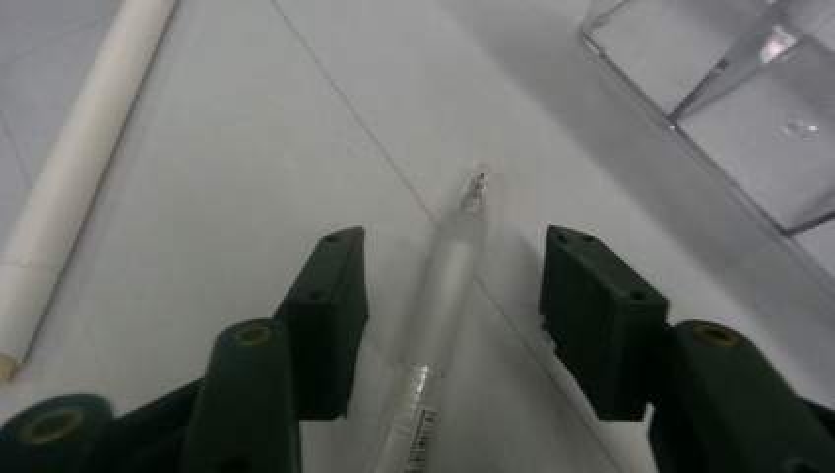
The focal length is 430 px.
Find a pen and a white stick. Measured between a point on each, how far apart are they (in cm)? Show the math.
Pen: pixel (400, 442), depth ≈ 9.4 cm
White stick: pixel (44, 231), depth ≈ 10.8 cm
Offset across the image ≈ 10.2 cm
Depth offset = 10.8 - 9.4 = 1.4 cm
Distance = √(offset across the image² + depth offset²) = √(10.2² + 1.4²) = 10.3 cm
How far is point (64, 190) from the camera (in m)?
0.11
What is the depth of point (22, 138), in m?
0.13
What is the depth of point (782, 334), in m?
0.10
